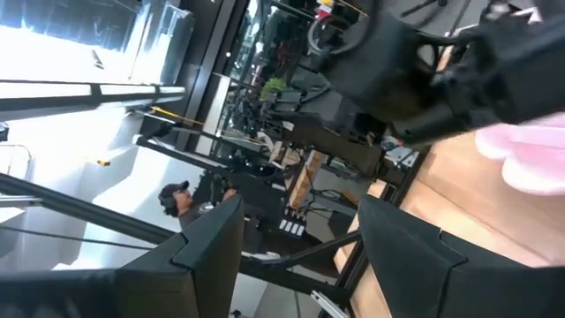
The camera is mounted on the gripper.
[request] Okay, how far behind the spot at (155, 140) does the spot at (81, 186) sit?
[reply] 1.86 m
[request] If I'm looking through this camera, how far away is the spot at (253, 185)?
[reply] 2.07 m
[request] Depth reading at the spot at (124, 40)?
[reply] 2.81 m
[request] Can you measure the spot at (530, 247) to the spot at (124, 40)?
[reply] 3.32 m
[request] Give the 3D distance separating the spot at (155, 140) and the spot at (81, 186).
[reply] 2.68 m
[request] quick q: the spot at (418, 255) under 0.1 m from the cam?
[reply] yes
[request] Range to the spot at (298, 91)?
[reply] 0.39 m
